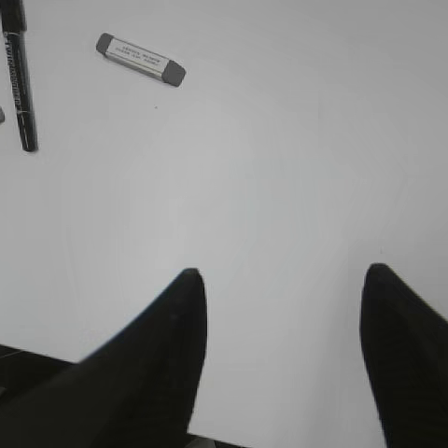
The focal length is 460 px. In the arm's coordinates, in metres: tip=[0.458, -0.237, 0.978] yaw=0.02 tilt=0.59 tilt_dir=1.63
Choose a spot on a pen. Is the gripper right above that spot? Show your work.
Pen: at (23, 119)
Going straight down, the gripper lands at: (288, 289)
Offset right in the image ≈ -0.188 m
Offset up in the image ≈ 0.123 m
Image right, in the arm's axes = (cos(yaw), sin(yaw)) = (cos(0.02), sin(0.02)) = (1.000, 0.020)
Image up, in the arm's axes = (-sin(yaw), cos(yaw)) = (-0.020, 1.000)
Move = offset right × image right + offset up × image up = -0.188 × (1.000, 0.020) + 0.123 × (-0.020, 1.000) = (-0.190, 0.119) m
Target = tip + move = (0.458, -0.237) + (-0.190, 0.119) = (0.268, -0.118) m
Distance to move = √((-0.190)² + 0.119²) = 0.224 m
Lined up (within 0.02 m)? 0.224 ≥ 0.02, so no
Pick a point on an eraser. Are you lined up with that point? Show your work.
Eraser: at (152, 64)
Going straight down, the gripper lands at: (288, 289)
Offset right in the image ≈ -0.097 m
Offset up in the image ≈ 0.163 m
Image right, in the arm's axes = (cos(yaw), sin(yaw)) = (cos(0.02), sin(0.02)) = (1.000, 0.020)
Image up, in the arm's axes = (-sin(yaw), cos(yaw)) = (-0.020, 1.000)
Move = offset right × image right + offset up × image up = -0.097 × (1.000, 0.020) + 0.163 × (-0.020, 1.000) = (-0.100, 0.161) m
Target = tip + move = (0.458, -0.237) + (-0.100, 0.161) = (0.358, -0.076) m
Distance to move = √((-0.100)² + 0.161²) = 0.190 m
Lined up (within 0.02 m)? 0.190 ≥ 0.02, so no
